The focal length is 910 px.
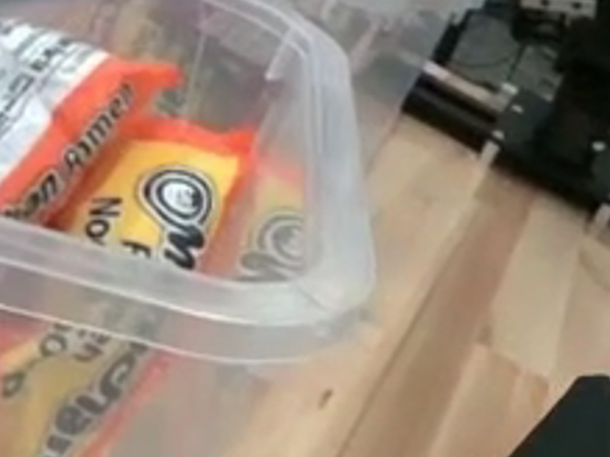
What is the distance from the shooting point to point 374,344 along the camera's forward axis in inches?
17.47

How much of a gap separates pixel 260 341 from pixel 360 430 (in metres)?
0.237

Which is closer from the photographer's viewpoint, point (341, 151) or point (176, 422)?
point (176, 422)

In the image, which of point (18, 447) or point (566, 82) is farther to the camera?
point (566, 82)

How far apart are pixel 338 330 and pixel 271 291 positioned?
0.048 feet

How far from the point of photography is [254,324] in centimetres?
15.5

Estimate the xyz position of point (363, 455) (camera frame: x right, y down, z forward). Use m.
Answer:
(0.024, 0.092, 0.370)

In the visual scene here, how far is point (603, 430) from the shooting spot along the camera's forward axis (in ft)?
0.270

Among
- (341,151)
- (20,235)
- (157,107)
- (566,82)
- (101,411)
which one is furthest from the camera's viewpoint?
(566,82)

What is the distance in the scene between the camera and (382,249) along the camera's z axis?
53.5 cm

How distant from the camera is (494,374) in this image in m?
0.459

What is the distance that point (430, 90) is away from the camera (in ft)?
2.636

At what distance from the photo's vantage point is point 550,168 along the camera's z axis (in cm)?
73.3

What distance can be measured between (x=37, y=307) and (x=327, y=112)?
0.113 meters

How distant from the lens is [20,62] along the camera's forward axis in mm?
266

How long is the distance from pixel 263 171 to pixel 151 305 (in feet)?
0.428

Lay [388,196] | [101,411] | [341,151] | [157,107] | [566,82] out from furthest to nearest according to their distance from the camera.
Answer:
[566,82], [388,196], [157,107], [341,151], [101,411]

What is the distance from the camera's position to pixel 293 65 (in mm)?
292

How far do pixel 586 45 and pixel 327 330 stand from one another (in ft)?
1.532

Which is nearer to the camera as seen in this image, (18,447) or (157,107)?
(18,447)

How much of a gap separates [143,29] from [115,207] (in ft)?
0.212

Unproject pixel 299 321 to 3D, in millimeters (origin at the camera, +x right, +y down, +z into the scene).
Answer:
(0, 16, 159)

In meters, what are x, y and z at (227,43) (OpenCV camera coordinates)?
(-0.023, -0.059, 0.304)
